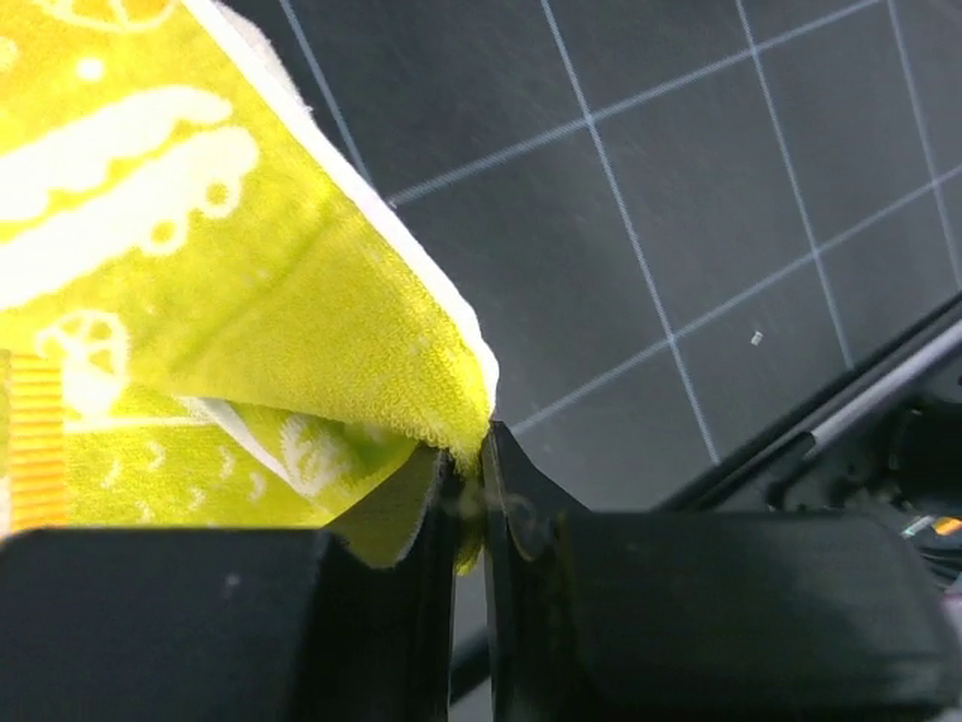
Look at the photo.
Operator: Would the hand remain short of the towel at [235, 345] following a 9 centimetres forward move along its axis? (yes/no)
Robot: no
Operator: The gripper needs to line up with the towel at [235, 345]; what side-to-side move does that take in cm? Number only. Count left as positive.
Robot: +7.3
